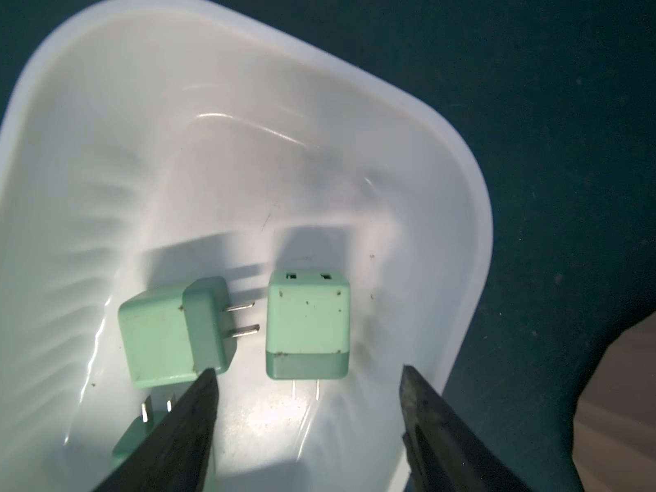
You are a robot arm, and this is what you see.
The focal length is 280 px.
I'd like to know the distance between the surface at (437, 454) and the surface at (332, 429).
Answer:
Approximately 3.8 inches.
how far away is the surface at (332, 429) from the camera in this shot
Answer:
Approximately 6.2 inches.
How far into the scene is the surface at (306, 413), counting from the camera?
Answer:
Approximately 6.8 inches.
